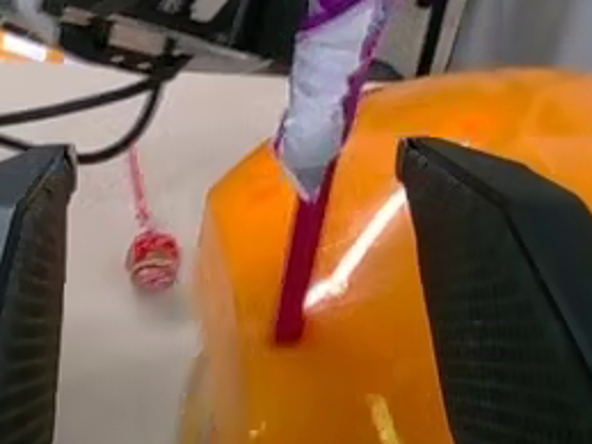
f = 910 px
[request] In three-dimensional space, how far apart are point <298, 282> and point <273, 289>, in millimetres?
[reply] 7 mm.
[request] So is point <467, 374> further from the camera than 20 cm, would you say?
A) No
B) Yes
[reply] A)
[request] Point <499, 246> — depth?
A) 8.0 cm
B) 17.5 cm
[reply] A)
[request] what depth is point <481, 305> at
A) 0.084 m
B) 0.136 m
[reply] A)
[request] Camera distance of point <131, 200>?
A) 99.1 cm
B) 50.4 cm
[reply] B)
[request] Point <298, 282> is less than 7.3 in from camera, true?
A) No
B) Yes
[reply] B)
